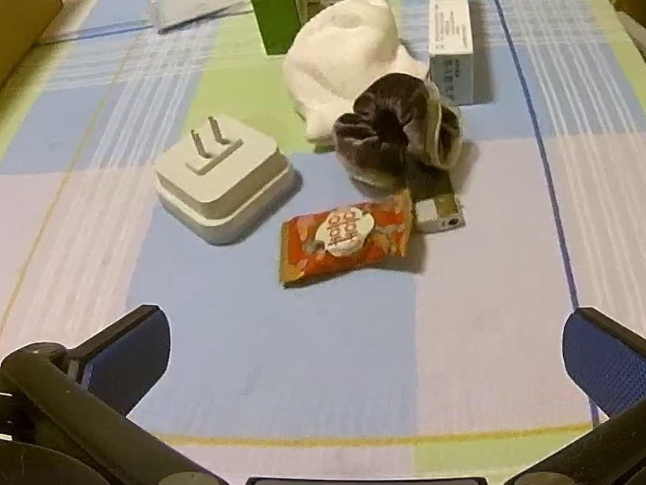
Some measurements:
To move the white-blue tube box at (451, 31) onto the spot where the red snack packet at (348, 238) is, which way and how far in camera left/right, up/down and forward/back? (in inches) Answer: left 2.4, down 4.7, back 3.1
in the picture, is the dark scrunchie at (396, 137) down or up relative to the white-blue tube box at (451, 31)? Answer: down
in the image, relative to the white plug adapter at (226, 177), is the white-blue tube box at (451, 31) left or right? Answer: right
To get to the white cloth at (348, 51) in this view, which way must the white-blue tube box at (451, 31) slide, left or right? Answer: left
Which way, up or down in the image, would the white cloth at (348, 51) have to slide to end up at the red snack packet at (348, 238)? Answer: down
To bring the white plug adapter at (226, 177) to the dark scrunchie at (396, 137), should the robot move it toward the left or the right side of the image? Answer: right
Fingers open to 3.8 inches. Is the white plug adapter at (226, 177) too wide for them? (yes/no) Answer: no
